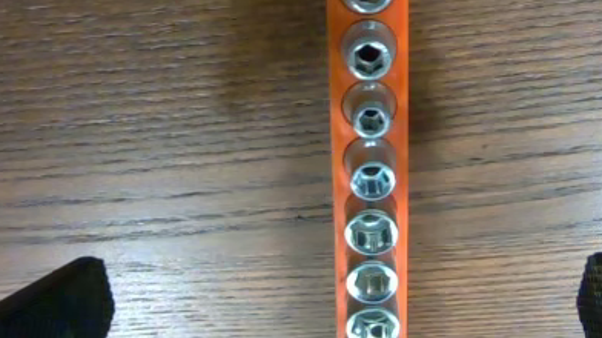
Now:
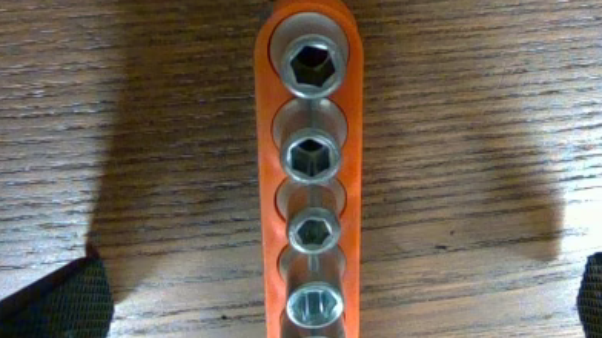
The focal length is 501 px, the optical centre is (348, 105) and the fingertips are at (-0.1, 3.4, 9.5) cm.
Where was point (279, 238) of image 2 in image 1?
[344, 137]
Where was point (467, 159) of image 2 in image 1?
[495, 81]
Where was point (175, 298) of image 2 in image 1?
[262, 199]
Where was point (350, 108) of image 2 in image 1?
[399, 27]
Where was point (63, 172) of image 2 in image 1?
[181, 92]
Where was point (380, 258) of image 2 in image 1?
[424, 168]
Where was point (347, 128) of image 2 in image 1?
[397, 44]
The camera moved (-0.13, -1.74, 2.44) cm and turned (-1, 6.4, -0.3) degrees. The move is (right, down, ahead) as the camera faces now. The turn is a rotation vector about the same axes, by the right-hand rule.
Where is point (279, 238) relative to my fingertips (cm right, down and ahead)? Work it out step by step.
Same point in image 1: (344, 137)
Lens distortion: small
With the camera's turn undone = (344, 137) rotated by (1, -6.4, 0.3) degrees = (288, 128)
Shift in y = 128 - 238 = -110 px
Pixels from centre = 128 - 105 = 23 px
Depth = (focal length * move down - pixels from centre * move ahead) / shift = (501 * (-1.74) - 23 * 2.44) / (-110) = (-871.74 - 56.12) / (-110) = -927.86 / (-110) = 8.4 cm
Right of the camera = (x - centre x) * depth / focal length = (279 - 348) * 8.4 / 501 = -1.2 cm
Down from the camera = (y - centre y) * depth / focal length = (238 - 105) * 8.4 / 501 = 2.2 cm
From the fingertips = (right, down, depth) - fingertips = (-1.2, 2.2, 8.4) - (-0.1, 3.4, 9.5) = (-1.1, -1.2, -1.1) cm
Between the fingers? maybe
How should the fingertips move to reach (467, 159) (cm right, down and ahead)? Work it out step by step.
Same point in image 1: (495, 81)
Lens distortion: small
With the camera's turn undone = (495, 81) rotated by (1, -6.4, 0.3) degrees = (436, 74)
Shift in y = 74 - 159 = -85 px
Pixels from centre = 74 - 105 = -31 px
Depth = (focal length * move down - pixels from centre * move ahead) / shift = (501 * (-1.74) - (-31) * 2.44) / (-85) = (-871.74 - (-75.64)) / (-85) = -796.1 / (-85) = 9.4 cm
Right of the camera = (x - centre x) * depth / focal length = (467 - 348) * 9.4 / 501 = 2.2 cm
Down from the camera = (y - centre y) * depth / focal length = (159 - 105) * 9.4 / 501 = 1.0 cm
From the fingertips = (right, down, depth) - fingertips = (2.2, 1.0, 9.4) - (-0.1, 3.4, 9.5) = (2.3, -2.4, -0.1) cm
Between the fingers? no
